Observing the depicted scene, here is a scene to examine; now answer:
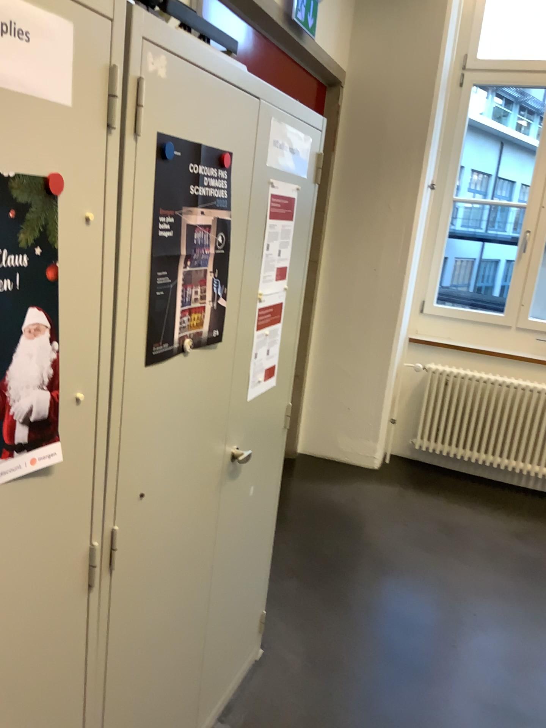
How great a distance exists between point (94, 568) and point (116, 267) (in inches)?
22.0

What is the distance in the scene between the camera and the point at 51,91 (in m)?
0.80

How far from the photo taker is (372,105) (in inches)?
143

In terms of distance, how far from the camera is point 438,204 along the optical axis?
13.3 ft

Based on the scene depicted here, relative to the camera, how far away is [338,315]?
397 centimetres

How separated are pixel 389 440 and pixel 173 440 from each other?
10.5ft

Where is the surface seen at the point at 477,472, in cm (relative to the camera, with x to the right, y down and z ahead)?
(138, 78, 405)

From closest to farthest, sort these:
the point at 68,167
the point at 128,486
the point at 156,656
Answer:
the point at 68,167, the point at 128,486, the point at 156,656

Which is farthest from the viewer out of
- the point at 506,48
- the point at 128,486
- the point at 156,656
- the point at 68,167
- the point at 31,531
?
the point at 506,48

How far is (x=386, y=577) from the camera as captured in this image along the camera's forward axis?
283 cm

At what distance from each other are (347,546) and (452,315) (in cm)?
192

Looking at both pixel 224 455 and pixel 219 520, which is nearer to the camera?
pixel 224 455

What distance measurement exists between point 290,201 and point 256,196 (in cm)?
21

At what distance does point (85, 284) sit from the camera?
0.94 metres

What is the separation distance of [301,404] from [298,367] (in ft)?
0.98

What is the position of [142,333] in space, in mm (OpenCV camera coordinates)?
(-240, -43, 1118)

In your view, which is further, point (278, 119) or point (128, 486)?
point (278, 119)

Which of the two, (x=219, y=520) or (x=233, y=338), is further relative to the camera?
(x=219, y=520)

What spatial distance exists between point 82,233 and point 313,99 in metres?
2.81

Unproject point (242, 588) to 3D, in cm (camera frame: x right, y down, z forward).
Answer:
(-10, 77, 200)

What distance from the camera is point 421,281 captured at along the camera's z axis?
407 centimetres

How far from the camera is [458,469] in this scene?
411 centimetres

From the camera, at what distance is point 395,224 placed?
147 inches
